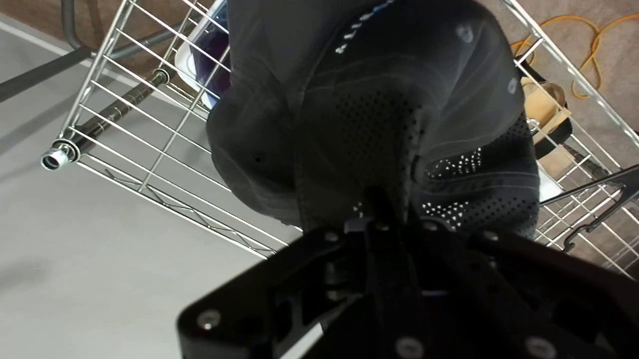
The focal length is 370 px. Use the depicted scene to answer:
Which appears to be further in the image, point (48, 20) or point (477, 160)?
point (48, 20)

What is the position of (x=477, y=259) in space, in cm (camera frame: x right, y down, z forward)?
(4.3, 2.2, 10.1)

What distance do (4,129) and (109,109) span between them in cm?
54.0

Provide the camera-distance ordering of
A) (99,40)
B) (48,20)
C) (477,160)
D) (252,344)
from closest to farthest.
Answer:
(252,344)
(477,160)
(48,20)
(99,40)

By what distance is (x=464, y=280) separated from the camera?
9.3 centimetres

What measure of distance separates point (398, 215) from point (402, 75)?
0.06 m

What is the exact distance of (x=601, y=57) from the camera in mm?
1335

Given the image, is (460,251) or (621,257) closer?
(460,251)

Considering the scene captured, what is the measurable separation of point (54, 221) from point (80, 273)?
0.433 feet

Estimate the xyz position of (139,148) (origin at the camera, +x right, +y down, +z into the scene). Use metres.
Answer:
(-0.457, -0.079, 0.915)

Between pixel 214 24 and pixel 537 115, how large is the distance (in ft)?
1.97

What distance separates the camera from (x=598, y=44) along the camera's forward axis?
1312mm

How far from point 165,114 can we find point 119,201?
1.337 ft

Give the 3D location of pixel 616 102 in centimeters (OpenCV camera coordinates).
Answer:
(115.0, -30.3, 143.2)

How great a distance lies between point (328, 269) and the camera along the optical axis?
0.12 metres

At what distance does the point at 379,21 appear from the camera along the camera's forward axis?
0.525 feet

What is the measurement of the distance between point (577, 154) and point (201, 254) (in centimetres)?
83.2

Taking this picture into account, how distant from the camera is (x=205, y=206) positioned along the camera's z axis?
86.2cm

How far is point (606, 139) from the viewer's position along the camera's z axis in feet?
5.03

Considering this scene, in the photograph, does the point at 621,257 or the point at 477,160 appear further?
the point at 621,257

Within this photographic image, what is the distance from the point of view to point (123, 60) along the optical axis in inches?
46.42

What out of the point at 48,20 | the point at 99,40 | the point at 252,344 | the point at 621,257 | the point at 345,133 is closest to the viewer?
the point at 252,344

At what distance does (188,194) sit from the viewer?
0.86 meters
